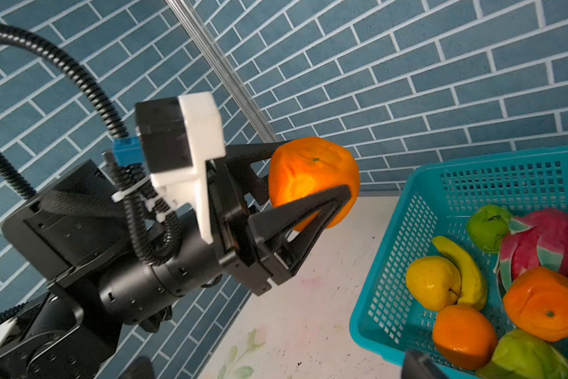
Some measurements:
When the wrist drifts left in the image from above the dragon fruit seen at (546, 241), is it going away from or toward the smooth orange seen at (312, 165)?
toward

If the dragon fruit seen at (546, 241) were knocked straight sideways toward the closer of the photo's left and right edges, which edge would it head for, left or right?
right

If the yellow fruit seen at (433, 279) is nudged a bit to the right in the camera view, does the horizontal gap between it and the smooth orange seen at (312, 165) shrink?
no

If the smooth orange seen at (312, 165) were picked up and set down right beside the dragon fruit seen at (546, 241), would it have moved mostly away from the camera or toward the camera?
away from the camera

